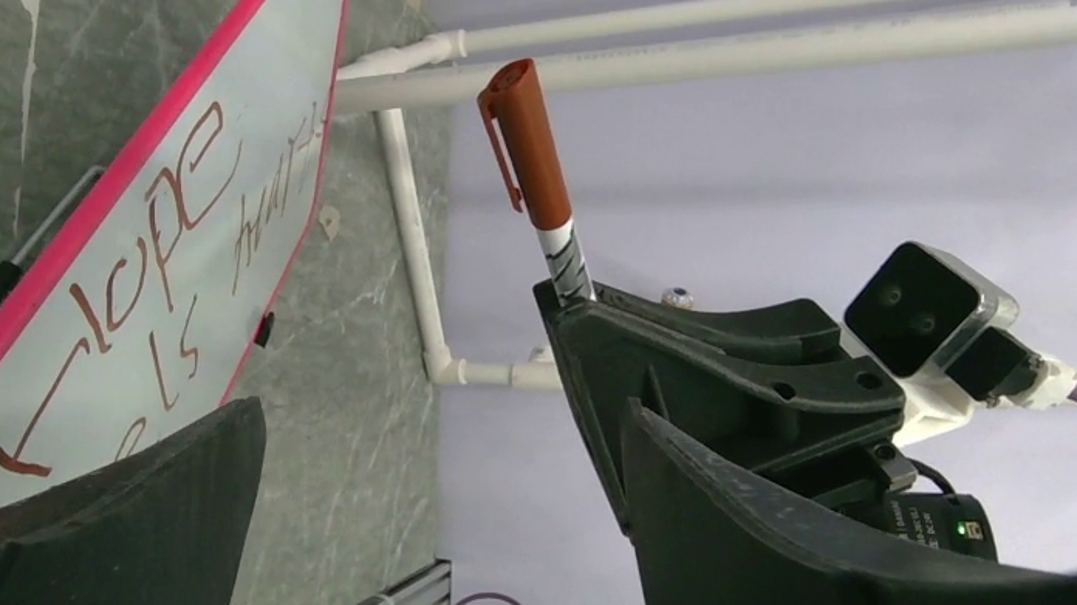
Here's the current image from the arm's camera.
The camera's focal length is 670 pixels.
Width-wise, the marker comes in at 13mm.
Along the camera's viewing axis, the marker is 144mm out.
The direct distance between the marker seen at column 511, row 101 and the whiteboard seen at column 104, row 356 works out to 168mm.
